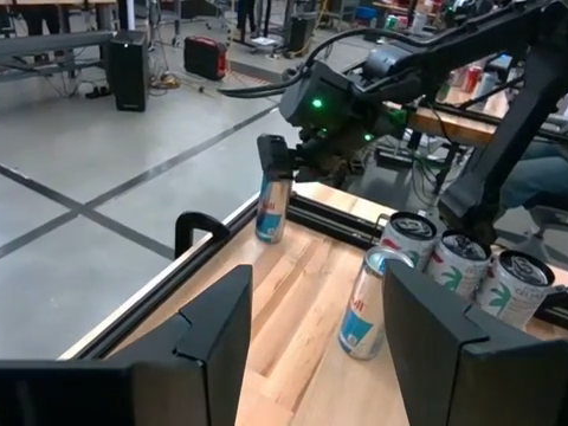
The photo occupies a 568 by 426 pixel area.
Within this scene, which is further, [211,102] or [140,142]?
[211,102]

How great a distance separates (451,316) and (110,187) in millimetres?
2535

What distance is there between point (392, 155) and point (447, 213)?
2.25 m

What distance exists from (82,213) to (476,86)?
84.02 inches

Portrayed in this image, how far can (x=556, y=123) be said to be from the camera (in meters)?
1.56

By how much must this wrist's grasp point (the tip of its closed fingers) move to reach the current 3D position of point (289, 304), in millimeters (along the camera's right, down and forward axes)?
(1, 120, 476)

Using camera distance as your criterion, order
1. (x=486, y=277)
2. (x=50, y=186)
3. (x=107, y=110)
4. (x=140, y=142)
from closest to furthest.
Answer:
(x=486, y=277) → (x=50, y=186) → (x=140, y=142) → (x=107, y=110)

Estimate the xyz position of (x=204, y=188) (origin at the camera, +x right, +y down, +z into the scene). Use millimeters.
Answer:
(-522, -158, 2489)

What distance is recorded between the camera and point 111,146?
110.61 inches

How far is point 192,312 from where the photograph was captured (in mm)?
73

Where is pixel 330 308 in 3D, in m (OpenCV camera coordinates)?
(0.072, 0.148, 0.594)

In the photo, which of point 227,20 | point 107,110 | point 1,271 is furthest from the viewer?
point 227,20

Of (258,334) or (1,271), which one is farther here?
(1,271)

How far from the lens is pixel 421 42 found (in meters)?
0.45

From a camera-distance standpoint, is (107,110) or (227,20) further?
(227,20)

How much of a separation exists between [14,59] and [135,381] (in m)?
4.19

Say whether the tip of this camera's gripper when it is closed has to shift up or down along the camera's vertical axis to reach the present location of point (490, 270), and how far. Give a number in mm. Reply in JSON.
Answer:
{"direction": "down", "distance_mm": 42}

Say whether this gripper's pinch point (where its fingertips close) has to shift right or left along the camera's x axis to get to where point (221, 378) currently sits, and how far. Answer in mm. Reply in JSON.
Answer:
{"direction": "left", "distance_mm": 18}

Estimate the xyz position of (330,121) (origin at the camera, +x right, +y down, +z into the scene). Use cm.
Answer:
(5.4, -10.7, 45.1)

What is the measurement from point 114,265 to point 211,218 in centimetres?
132.0

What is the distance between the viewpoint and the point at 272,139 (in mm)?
517

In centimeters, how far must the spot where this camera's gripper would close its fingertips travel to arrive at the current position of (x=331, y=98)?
36.3

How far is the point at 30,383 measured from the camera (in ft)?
0.11

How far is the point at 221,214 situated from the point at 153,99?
2.04 metres

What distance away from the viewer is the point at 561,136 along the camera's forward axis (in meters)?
1.42

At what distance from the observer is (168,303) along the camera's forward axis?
0.55 metres

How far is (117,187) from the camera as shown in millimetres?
2356
